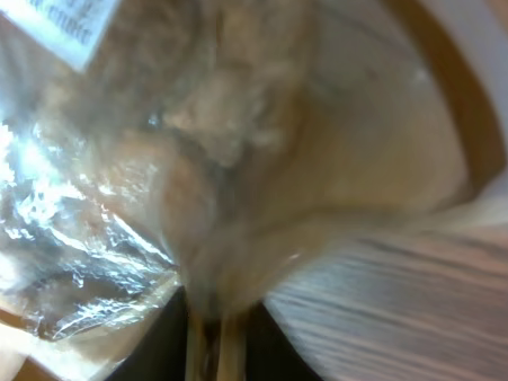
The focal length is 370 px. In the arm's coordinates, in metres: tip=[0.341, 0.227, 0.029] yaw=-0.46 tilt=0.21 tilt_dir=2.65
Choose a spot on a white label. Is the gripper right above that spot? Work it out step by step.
White label: at (60, 7)
Going straight down, the gripper lands at: (228, 255)
Error right in the image ~ -0.052 m
Error up in the image ~ 0.071 m
Image right, in the arm's axes = (cos(yaw), sin(yaw)) = (cos(-0.46), sin(-0.46)) = (0.896, -0.444)
Image up, in the arm's axes = (-sin(yaw), cos(yaw)) = (0.444, 0.896)
Move = error right * image right + error up * image up = -0.052 * (0.896, -0.444) + 0.071 * (0.444, 0.896) = (-0.015, 0.087) m
Target = tip + move = (0.341, 0.227) + (-0.015, 0.087) = (0.326, 0.314) m
Length of the move = sqrt((-0.015)**2 + 0.087**2) = 0.088 m
Lined up (within 0.02 m)? 0.088 >= 0.02, so no
